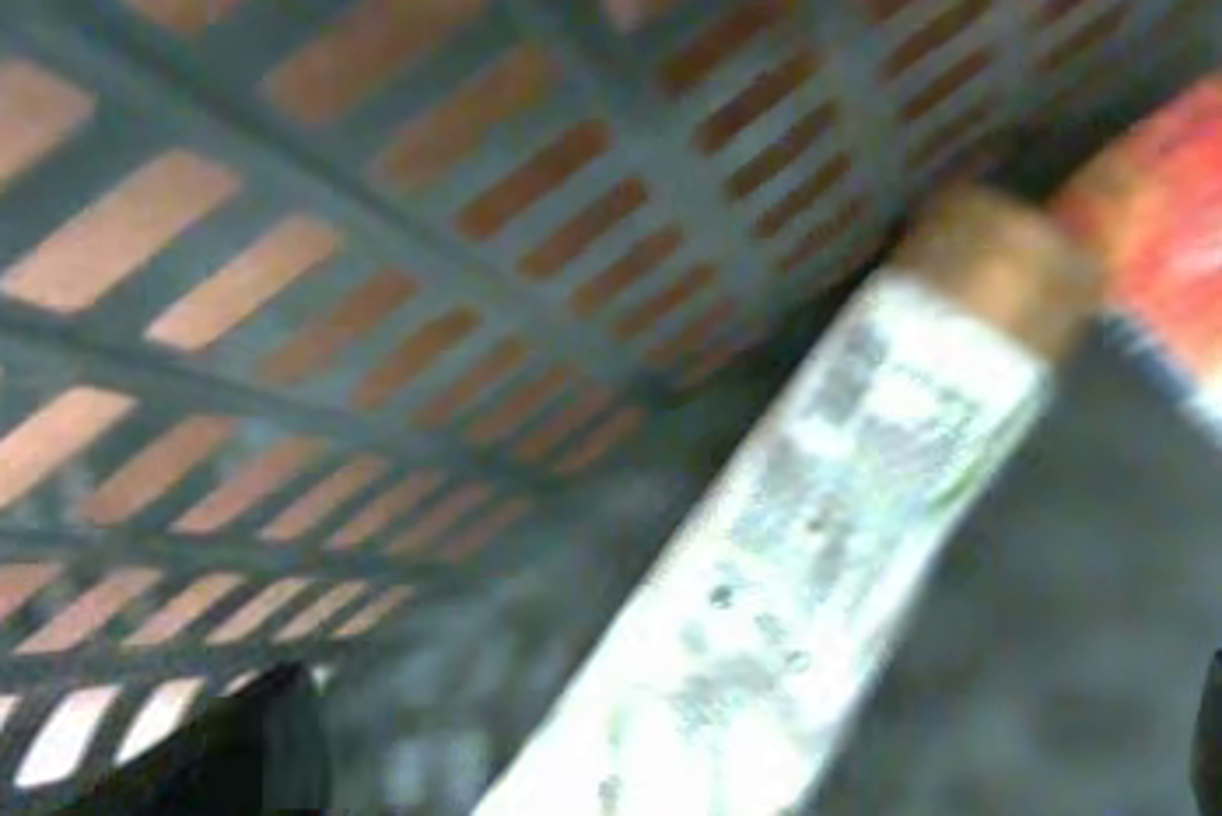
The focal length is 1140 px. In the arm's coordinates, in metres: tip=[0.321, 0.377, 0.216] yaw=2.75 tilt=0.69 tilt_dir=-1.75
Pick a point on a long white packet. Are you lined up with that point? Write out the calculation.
Long white packet: at (768, 583)
Where the gripper would land if lowered vertically: (887, 630)
Gap right in the picture ≈ -0.026 m
Gap up in the picture ≈ 0.010 m
Picture right, in the arm's axes = (cos(yaw), sin(yaw)) = (cos(2.75), sin(2.75)) = (-0.924, 0.382)
Picture up, in the arm's axes = (-sin(yaw), cos(yaw)) = (-0.382, -0.924)
Move = gap right × picture right + gap up × picture up = -0.026 × (-0.924, 0.382) + 0.010 × (-0.382, -0.924) = (0.020, -0.019) m
Goal = tip + move = (0.321, 0.377) + (0.020, -0.019) = (0.341, 0.358) m
Length of the move = √(0.020² + (-0.019)²) = 0.028 m
Lined up (within 0.02 m)? 0.028 ≥ 0.02, so no
